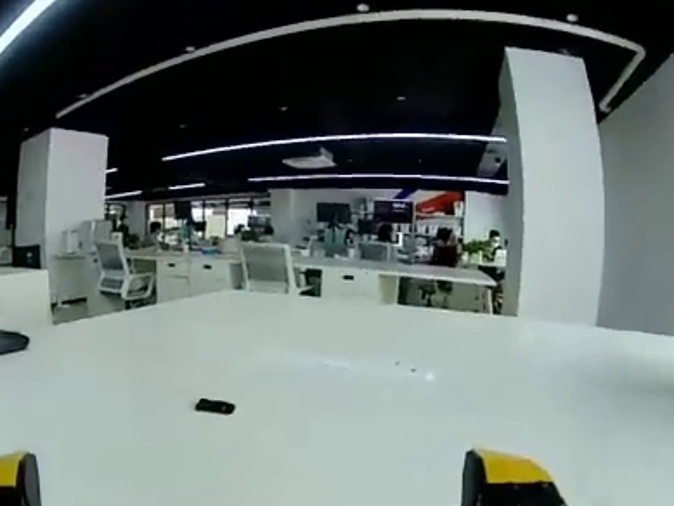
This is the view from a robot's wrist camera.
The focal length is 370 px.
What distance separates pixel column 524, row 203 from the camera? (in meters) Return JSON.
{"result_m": 3.0}
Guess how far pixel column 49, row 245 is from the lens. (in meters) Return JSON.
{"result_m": 3.7}
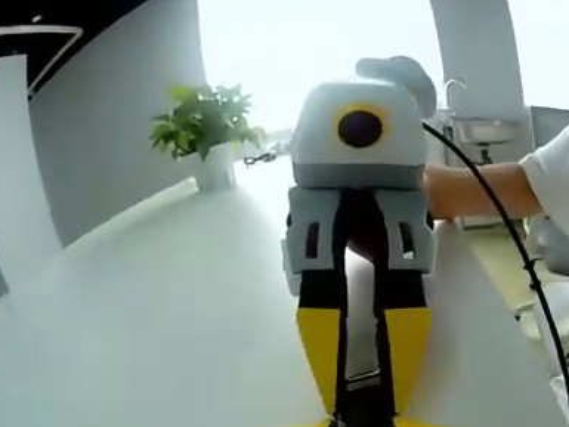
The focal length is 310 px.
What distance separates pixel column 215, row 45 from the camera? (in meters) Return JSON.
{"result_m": 2.4}
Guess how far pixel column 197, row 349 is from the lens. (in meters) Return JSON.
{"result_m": 0.2}
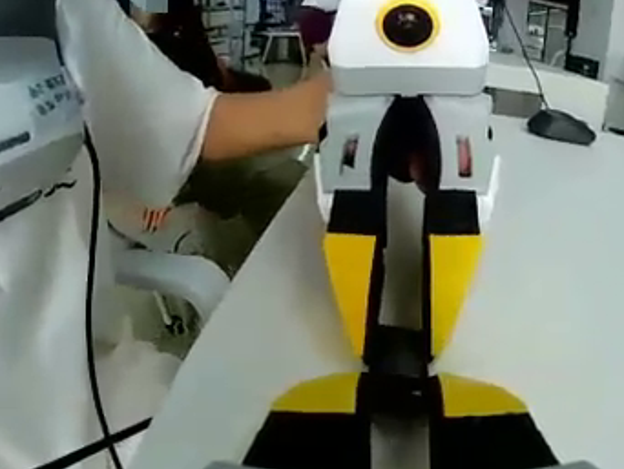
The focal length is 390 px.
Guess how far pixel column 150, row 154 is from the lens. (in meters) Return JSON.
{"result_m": 0.3}
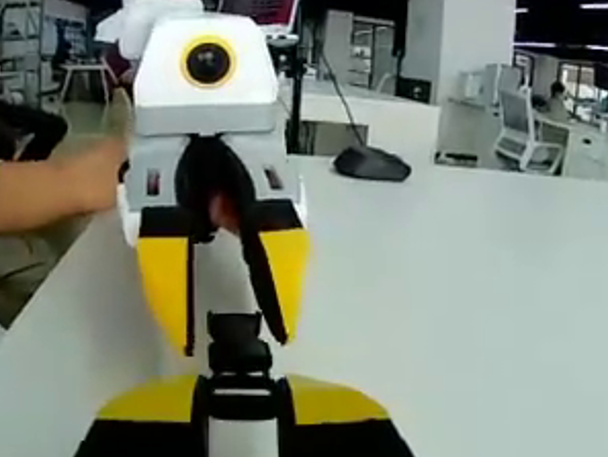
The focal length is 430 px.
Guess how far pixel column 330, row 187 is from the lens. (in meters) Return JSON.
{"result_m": 0.5}
